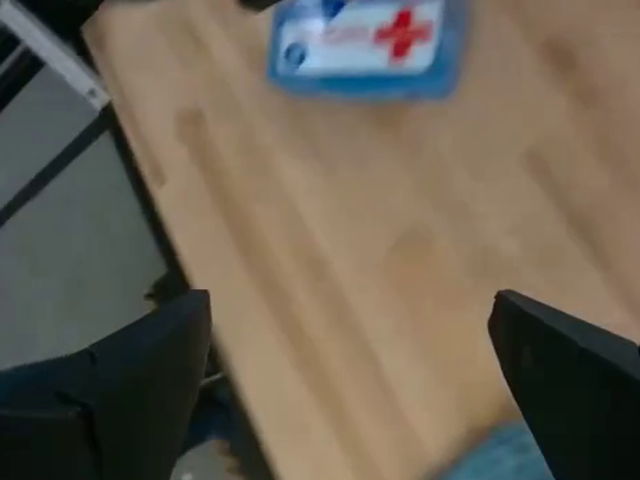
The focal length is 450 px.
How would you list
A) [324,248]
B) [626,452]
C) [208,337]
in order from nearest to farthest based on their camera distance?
[626,452] < [208,337] < [324,248]

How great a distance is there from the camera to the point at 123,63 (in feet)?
1.66

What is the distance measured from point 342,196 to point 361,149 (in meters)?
0.04

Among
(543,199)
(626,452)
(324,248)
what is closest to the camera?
(626,452)

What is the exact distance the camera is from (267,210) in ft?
1.39

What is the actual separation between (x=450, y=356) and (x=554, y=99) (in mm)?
209

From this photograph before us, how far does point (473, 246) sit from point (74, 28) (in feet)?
1.69

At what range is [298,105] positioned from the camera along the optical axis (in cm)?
41.6

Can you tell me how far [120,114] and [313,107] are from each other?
0.779 ft

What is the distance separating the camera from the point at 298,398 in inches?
15.79

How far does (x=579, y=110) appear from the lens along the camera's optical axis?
0.33 meters

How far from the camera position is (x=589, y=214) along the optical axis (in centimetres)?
32.1

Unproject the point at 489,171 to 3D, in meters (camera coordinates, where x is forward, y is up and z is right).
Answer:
(0.348, 0.052, 0.130)

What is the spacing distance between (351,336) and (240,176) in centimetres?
18.4

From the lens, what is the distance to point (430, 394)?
1.171 feet

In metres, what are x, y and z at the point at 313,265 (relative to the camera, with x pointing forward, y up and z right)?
(0.402, -0.022, -0.005)

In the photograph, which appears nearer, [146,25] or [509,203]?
[509,203]

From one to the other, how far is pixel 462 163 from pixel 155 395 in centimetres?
32.5

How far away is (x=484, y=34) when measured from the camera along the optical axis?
0.35m

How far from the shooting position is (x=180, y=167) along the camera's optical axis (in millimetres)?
466

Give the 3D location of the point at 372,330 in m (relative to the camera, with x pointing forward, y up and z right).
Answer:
(0.379, -0.075, 0.044)

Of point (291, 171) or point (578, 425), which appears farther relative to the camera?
point (291, 171)

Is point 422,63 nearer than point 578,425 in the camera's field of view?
No
